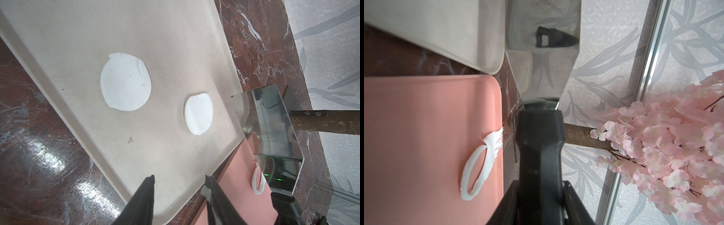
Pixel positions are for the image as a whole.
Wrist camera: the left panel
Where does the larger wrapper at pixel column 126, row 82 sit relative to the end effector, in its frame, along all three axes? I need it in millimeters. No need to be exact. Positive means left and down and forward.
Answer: [67, -47, 97]
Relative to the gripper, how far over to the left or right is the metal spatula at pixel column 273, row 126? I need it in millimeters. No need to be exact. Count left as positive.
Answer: -127
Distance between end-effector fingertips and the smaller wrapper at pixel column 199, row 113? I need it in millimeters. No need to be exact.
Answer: 139
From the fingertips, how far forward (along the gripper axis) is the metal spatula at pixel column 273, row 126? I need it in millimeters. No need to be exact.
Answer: 80
